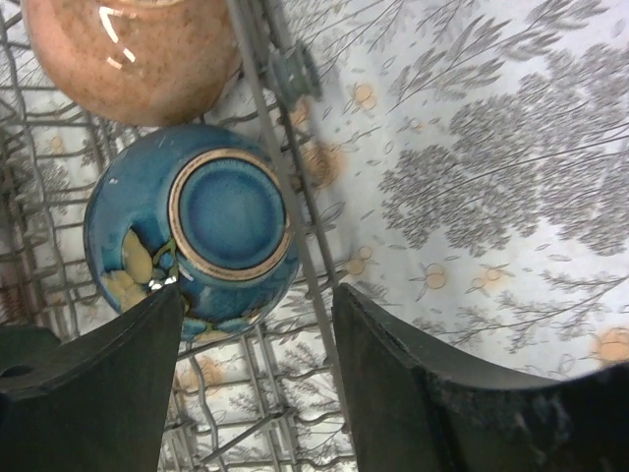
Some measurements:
> Which side, right or left, should the arm veer to deliberately nudge the speckled pink-brown bowl near (133, 55)?
Left
> Suppose you stand behind the camera facing the same way. Which shoulder, right or left, is the speckled pink-brown bowl near (133, 55) farther from?
Right
